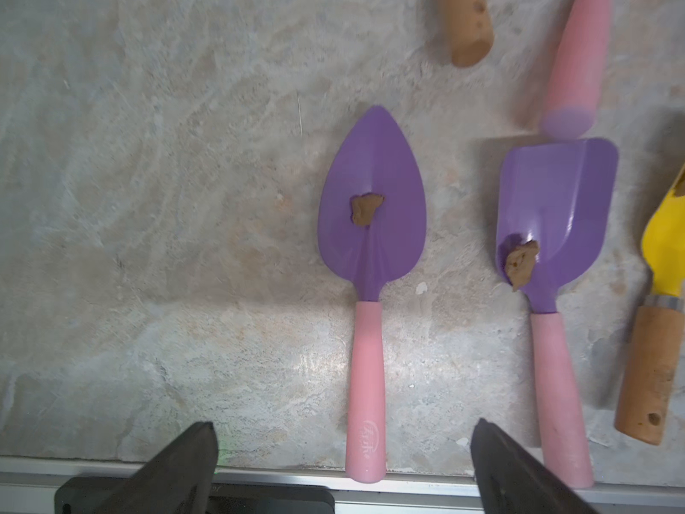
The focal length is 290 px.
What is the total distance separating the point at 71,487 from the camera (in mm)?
193

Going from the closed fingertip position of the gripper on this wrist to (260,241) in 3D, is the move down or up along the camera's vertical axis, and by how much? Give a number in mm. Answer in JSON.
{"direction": "up", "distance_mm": 64}

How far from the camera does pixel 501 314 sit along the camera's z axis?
198 millimetres

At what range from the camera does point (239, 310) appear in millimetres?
198

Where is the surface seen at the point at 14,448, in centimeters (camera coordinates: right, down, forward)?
(-23.7, 12.9, 20.2)

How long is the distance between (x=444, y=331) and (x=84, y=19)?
304 millimetres

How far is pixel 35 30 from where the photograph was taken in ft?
0.631

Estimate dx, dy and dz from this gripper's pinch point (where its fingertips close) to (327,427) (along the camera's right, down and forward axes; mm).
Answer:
(-12, 59, 108)

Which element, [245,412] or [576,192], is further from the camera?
[245,412]

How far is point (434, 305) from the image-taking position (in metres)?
0.197

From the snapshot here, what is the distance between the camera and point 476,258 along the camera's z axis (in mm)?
196

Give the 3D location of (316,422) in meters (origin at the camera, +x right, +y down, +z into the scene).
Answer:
(-0.019, 0.110, 0.201)

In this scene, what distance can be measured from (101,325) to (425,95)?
0.264 m

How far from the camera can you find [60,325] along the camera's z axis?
19.9cm

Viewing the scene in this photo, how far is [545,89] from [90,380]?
360 millimetres

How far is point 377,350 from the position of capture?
0.619ft

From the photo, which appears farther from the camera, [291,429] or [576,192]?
[291,429]

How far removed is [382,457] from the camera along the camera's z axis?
18.0 cm

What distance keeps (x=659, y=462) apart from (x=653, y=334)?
0.337ft

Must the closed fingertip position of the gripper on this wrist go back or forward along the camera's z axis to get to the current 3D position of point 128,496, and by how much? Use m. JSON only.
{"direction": "back", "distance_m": 0.030}

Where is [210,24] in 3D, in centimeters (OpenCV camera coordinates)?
(-8.4, -13.9, 19.1)

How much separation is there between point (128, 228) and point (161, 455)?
0.552 feet

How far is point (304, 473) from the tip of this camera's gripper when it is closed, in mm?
145

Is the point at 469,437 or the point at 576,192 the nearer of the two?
the point at 576,192

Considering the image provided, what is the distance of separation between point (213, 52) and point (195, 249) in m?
0.120
